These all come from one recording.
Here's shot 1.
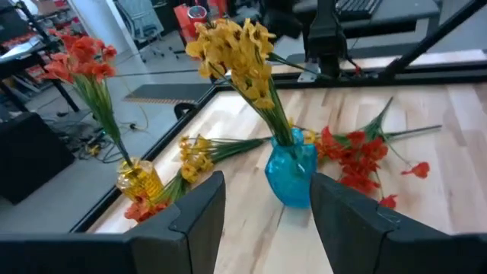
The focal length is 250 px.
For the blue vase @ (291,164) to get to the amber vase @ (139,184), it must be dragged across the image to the left.
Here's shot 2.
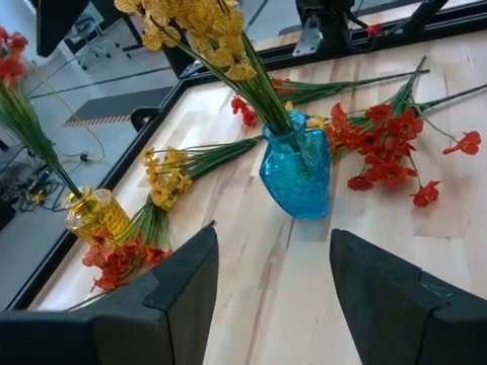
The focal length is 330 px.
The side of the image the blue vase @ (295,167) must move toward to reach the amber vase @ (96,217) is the left.
